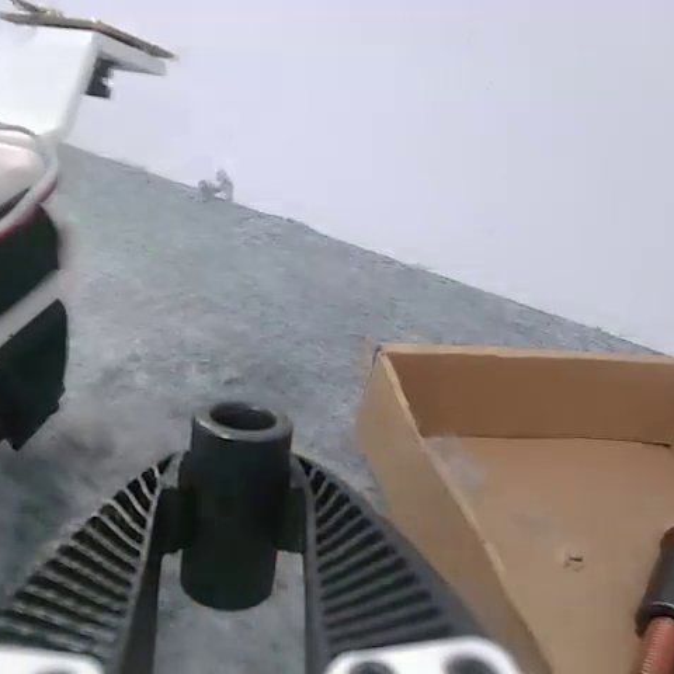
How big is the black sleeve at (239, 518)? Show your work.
Actual span ≈ 3.7 cm
Opposite edges: (228, 609), (254, 406)
Span in the image = √((254 − 228)² + (609 − 406)²) = 205 px
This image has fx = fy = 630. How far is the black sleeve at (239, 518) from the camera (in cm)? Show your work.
Depth = focal length × actual span ÷ span in the image = 630 × 3.7 ÷ 205 = 11.4 cm
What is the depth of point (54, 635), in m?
0.076
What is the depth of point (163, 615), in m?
0.172
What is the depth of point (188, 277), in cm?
36.2
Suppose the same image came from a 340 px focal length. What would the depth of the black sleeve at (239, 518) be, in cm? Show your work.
Depth = focal length × actual span ÷ span in the image = 340 × 3.7 ÷ 205 = 6.1 cm
